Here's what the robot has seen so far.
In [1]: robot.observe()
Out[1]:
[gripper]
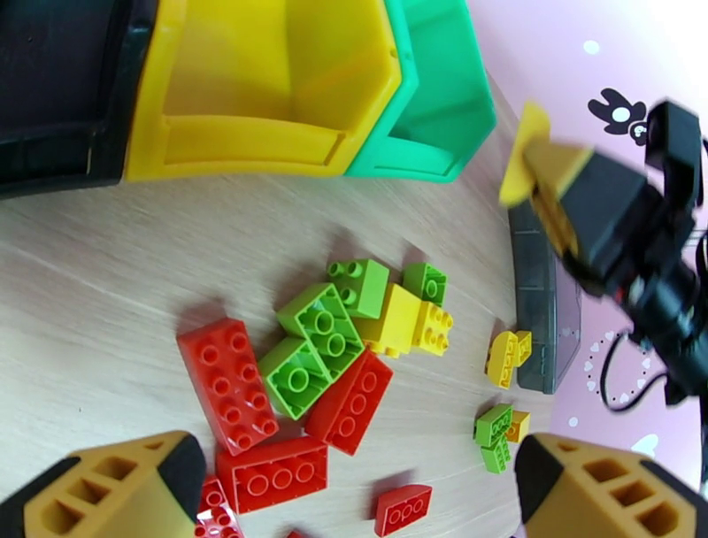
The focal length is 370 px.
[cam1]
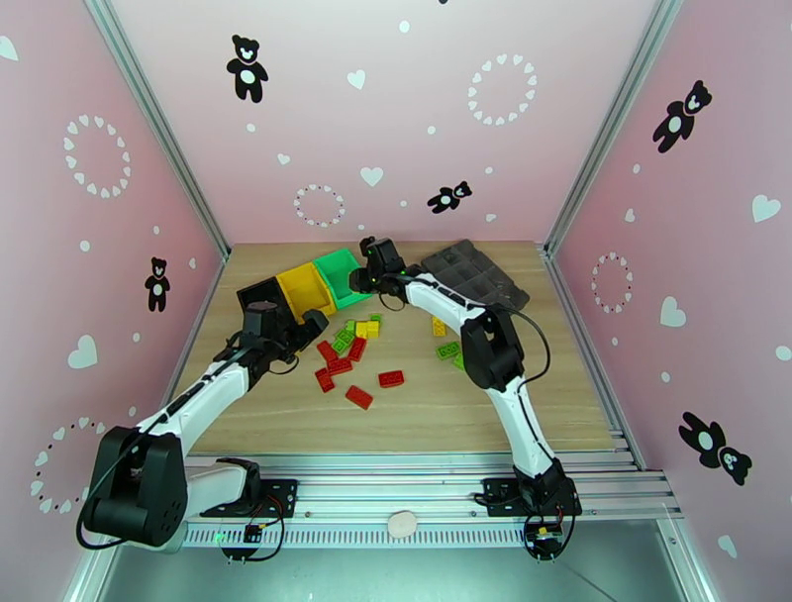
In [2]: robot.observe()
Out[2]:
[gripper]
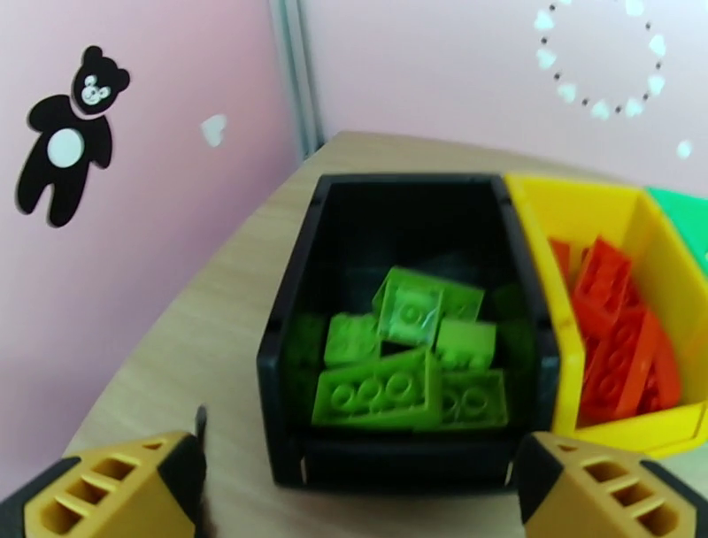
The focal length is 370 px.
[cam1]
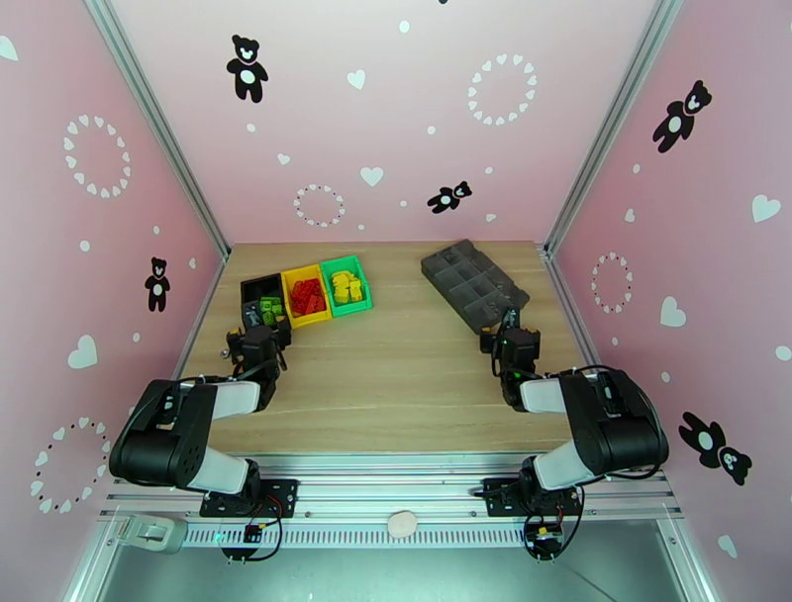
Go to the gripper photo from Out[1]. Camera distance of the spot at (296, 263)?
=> Looks like 218 millimeters.
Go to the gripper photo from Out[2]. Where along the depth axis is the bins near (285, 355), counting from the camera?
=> It's roughly 147 millimeters from the lens.
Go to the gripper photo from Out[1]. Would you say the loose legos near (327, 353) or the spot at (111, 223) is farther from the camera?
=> The loose legos near (327, 353) is further.
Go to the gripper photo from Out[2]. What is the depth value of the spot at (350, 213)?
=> Somewhere near 245 millimeters.
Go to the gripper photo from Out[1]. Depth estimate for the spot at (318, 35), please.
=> Its depth is about 188 millimeters.
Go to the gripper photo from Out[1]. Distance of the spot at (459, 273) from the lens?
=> It's roughly 352 millimeters from the lens.
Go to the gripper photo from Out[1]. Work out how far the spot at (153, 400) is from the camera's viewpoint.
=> Roughly 153 millimeters.
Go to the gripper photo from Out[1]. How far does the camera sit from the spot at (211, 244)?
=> 180 millimeters or so.
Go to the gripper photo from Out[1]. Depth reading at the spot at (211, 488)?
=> The spot at (211, 488) sits about 152 millimeters away.
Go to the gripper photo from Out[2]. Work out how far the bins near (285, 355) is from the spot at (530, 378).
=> Roughly 100 millimeters in a straight line.
